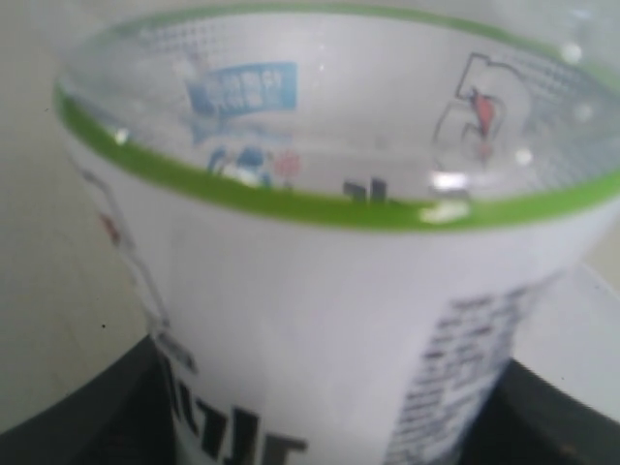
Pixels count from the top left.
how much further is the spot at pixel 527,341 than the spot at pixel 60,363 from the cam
7.6cm
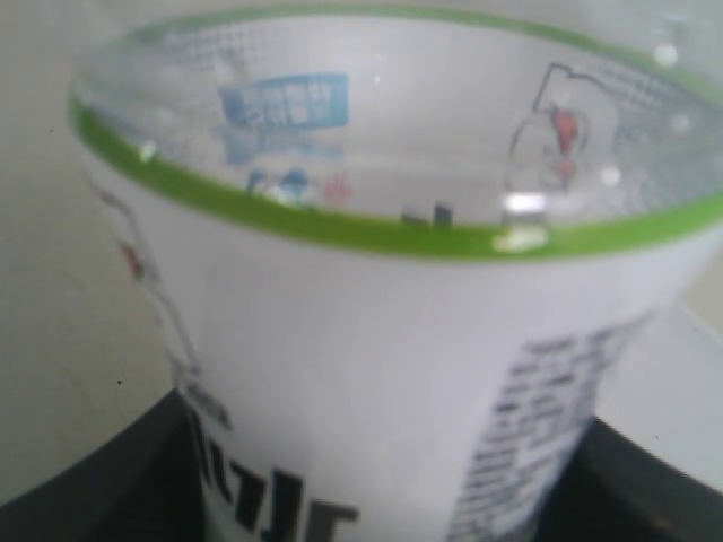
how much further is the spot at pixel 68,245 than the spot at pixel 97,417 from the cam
5.0cm
